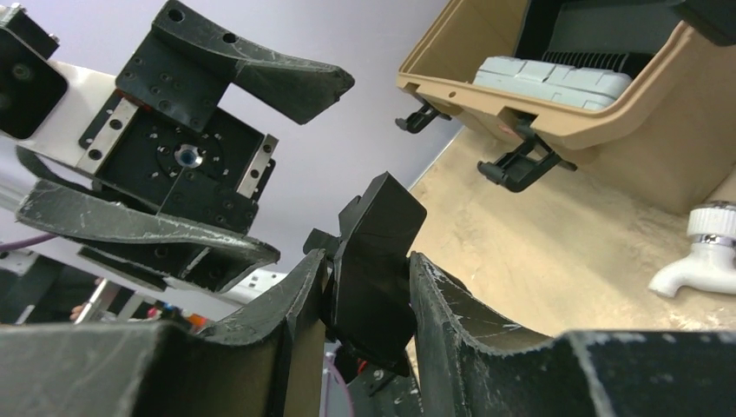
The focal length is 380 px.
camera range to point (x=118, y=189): 21.4 cm
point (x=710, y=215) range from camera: 30.1 cm
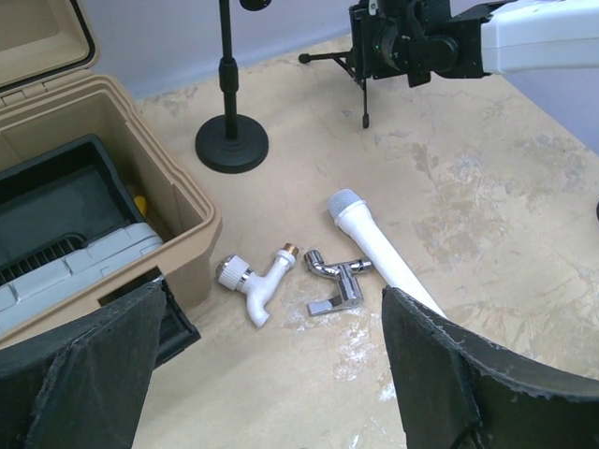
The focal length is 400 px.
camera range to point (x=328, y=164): 61.6 cm
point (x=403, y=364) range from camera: 12.0 cm
